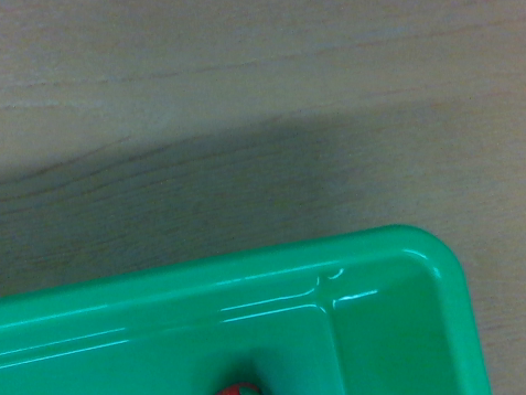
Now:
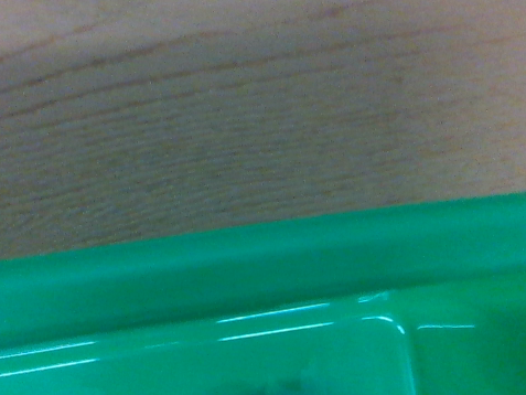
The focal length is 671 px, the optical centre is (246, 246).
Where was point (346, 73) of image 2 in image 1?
[284, 155]
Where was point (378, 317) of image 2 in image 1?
[310, 305]
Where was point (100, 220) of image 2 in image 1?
[137, 253]
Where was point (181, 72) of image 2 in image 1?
[182, 161]
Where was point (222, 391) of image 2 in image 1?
[216, 354]
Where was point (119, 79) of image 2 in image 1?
[145, 168]
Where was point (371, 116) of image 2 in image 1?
[300, 181]
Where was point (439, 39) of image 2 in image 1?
[340, 131]
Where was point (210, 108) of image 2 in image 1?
[201, 182]
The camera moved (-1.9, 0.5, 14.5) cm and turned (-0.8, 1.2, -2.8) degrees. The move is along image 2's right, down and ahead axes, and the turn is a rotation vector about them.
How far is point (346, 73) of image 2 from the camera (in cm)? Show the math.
Same point in image 1: (284, 155)
Lens distortion: small
Without the rotation = (284, 155) rotated by (0.8, -1.2, 2.8) degrees = (275, 147)
Parallax in y = 147 − 73 = 74 px
Pixels from centre = 147 − 246 = -99 px
Depth = (focal length × move down − pixels from centre × move ahead) / parallax = (671 × 0.5 − (-99) × 14.5) / 74 = (335.5 − (-1435.5)) / 74 = 1771 / 74 = 23.9 cm
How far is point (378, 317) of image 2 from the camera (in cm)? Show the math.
Same point in image 1: (310, 305)
Lens distortion: small
Without the rotation = (310, 305) rotated by (0.8, -1.2, 2.8) degrees = (293, 298)
Parallax in x = 293 − 378 = -85 px
Pixels from centre = 293 − 246 = 47 px
Depth = (focal length × move right − pixels from centre × move ahead) / parallax = (671 × (-1.9) − 47 × 14.5) / (-85) = (-1274.9 − 681.5) / (-85) = -1956.4 / (-85) = 23.0 cm
